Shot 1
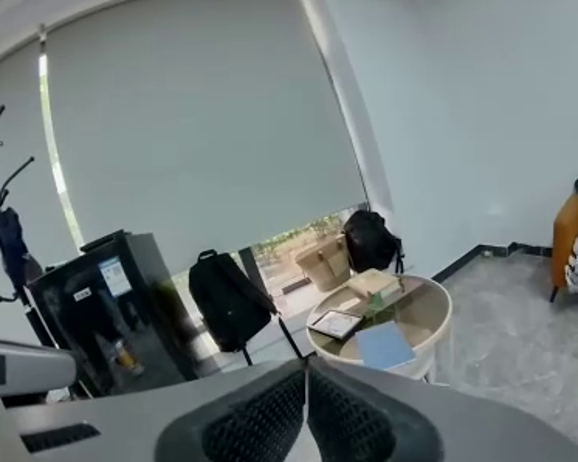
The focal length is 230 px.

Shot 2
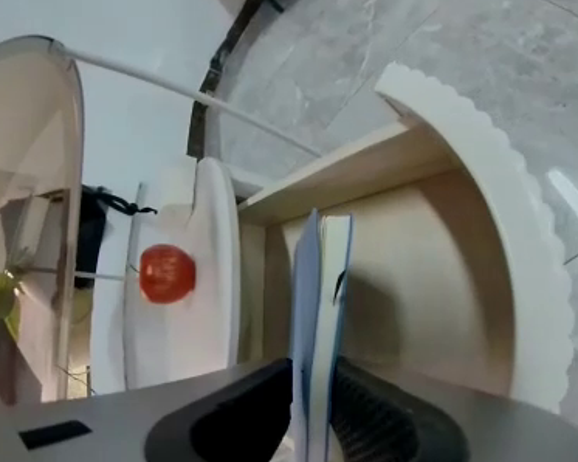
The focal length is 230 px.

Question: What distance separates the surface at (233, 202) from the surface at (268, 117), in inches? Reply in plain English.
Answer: It's about 21.7 in.

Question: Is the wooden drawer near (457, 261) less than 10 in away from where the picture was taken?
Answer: yep

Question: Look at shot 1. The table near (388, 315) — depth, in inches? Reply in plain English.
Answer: The camera is 34.6 in from the table near (388, 315).

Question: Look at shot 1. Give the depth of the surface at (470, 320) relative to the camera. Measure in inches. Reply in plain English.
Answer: The surface at (470, 320) sits about 45.5 in away.

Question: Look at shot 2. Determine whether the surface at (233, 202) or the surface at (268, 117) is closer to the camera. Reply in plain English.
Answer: The surface at (233, 202) is in front.

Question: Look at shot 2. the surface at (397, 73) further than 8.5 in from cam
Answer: nope

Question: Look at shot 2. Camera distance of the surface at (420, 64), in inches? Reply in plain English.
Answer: I'd say 11.8 in.

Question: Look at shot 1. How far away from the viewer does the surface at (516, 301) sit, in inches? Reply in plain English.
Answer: 43.0 in, roughly.

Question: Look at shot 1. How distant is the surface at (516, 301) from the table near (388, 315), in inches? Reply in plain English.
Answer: Close to 43.3 in.

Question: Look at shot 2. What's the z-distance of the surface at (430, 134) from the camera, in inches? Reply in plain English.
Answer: About 4.7 in.

